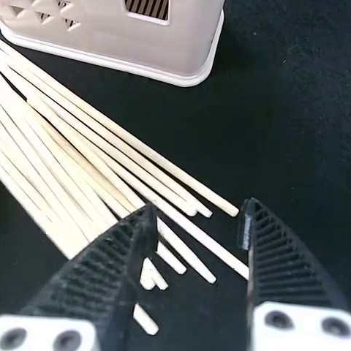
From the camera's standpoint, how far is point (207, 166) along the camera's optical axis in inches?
8.10

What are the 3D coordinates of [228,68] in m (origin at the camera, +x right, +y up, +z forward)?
(0.035, 0.072, 0.220)

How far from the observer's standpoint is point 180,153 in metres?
0.207

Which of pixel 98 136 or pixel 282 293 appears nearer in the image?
pixel 282 293

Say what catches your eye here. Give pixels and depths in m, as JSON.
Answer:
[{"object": "basket", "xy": [113, 32], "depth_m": 0.182}, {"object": "chopsticks", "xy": [62, 161], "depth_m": 0.201}]

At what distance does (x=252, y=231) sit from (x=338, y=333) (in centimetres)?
4.6

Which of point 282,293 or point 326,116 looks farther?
point 326,116

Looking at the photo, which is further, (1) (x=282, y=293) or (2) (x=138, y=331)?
(2) (x=138, y=331)

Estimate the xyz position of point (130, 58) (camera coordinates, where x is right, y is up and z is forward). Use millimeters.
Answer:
(-28, 72, 205)

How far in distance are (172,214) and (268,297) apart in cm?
11.3

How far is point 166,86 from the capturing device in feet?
0.709

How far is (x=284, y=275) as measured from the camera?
0.310 feet

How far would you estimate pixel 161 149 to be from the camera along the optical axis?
207 mm

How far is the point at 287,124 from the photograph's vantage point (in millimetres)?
213

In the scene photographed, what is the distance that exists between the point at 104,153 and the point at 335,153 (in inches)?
5.72

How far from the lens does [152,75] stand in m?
0.214

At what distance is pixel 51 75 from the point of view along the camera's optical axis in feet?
0.706

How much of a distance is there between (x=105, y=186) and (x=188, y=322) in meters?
0.091
